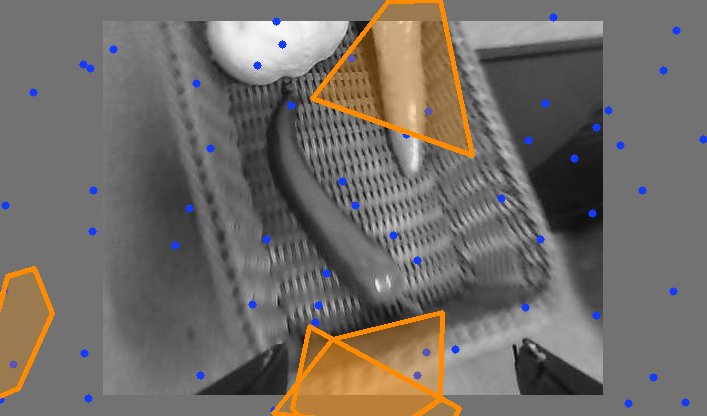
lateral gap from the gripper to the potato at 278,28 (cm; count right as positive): -7.5
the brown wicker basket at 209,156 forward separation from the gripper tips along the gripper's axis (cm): 15.3
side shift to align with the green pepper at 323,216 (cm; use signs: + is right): -4.8
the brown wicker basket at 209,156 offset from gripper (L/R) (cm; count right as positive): -10.3
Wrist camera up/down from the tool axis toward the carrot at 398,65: up
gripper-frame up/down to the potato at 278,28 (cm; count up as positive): 9.3
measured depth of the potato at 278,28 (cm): 30.2
